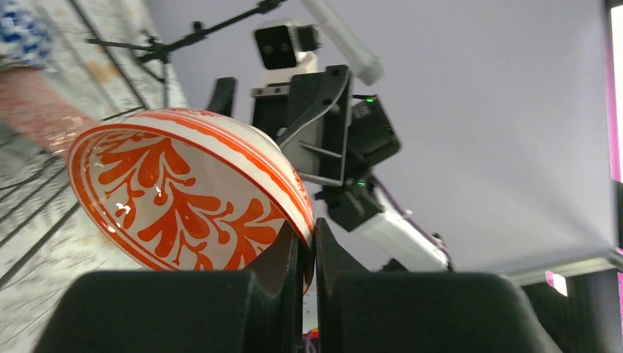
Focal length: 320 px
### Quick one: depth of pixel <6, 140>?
34.9cm

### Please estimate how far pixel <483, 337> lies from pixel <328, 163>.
22.9cm

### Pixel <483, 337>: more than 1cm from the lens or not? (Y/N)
Y

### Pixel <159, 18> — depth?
76.0cm

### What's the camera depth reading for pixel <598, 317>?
204.4cm

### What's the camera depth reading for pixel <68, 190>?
40.1cm

